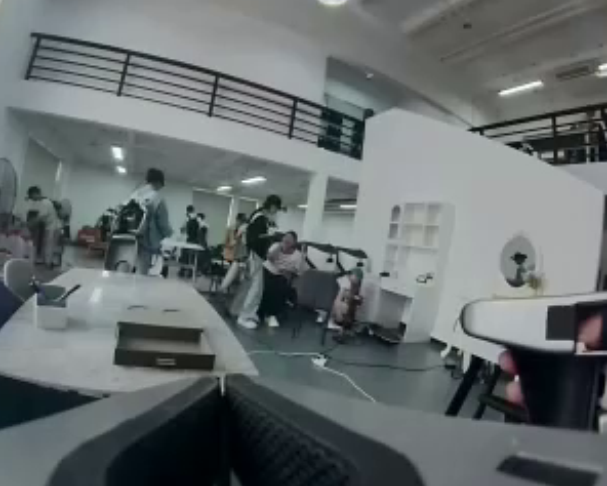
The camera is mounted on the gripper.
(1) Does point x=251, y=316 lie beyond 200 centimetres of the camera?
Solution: Yes.
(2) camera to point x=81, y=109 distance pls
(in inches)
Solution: 135.9 inches.
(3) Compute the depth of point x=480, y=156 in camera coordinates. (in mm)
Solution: 3927 millimetres.
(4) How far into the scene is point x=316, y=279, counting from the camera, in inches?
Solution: 126.4 inches.
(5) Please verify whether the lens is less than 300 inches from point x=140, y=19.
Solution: Yes.
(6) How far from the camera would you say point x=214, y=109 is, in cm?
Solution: 462.9 centimetres.
